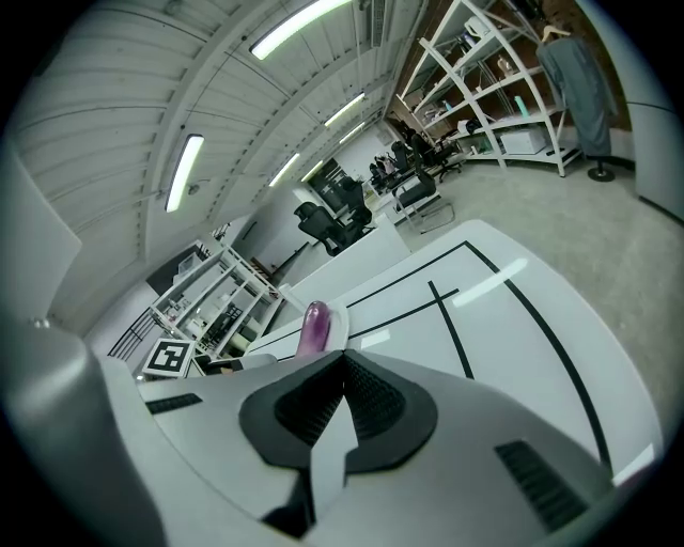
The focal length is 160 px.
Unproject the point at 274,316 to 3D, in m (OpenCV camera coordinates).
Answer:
(-1.651, 0.990, 3.491)

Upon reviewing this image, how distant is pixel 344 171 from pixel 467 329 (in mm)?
5209

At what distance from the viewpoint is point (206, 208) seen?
2864 mm

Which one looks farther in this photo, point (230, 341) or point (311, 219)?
point (230, 341)

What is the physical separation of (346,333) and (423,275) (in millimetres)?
144

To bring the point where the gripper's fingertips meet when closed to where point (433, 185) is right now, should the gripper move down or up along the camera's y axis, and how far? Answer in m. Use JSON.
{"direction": "up", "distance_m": 0.956}

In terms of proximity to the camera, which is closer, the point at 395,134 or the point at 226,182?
the point at 226,182

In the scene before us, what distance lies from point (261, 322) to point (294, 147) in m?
4.627

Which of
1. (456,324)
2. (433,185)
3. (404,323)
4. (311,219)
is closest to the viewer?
(456,324)

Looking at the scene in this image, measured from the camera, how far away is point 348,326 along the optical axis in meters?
0.250

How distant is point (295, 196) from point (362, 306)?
15.222 feet

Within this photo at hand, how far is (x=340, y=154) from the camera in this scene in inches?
160.69

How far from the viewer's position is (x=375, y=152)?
3987mm

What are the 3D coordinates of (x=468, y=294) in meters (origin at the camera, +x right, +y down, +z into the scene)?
(0.132, 0.022, 0.147)

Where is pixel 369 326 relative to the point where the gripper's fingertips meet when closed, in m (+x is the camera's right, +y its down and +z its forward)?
(0.041, 0.022, 0.117)

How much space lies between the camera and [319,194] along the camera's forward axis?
459.1 cm

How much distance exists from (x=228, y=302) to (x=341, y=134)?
16.662 feet

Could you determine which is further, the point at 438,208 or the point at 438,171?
the point at 438,171

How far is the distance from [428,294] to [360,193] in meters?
2.609

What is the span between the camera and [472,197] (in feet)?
5.217

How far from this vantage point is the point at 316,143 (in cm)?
383.7

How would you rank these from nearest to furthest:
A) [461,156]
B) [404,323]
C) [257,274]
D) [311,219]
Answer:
[404,323], [311,219], [461,156], [257,274]

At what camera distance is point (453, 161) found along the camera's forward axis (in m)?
2.362

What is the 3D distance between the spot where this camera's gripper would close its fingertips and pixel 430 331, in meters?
0.107

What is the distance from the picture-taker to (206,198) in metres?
2.560

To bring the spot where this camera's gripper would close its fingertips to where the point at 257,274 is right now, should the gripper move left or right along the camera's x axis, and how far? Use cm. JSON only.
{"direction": "left", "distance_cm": 198.3}

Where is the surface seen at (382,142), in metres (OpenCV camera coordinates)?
(1.061, -3.808, 3.835)
